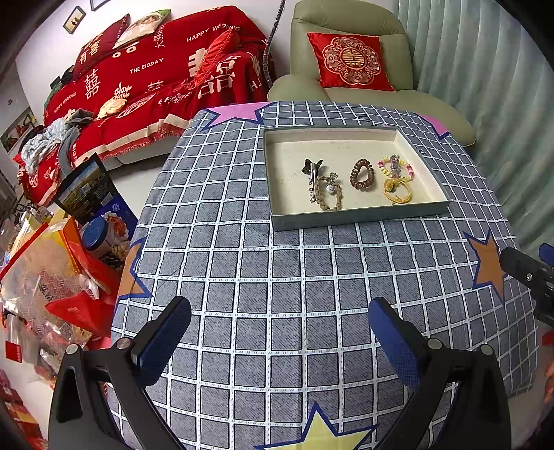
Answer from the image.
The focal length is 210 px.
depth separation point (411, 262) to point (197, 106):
56.3 cm
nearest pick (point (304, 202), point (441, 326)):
point (441, 326)
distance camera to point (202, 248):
27.8 cm
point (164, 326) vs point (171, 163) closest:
point (164, 326)
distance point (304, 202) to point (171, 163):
28.8 cm
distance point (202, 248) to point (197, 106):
87.0 cm
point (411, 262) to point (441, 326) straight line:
10.1 cm
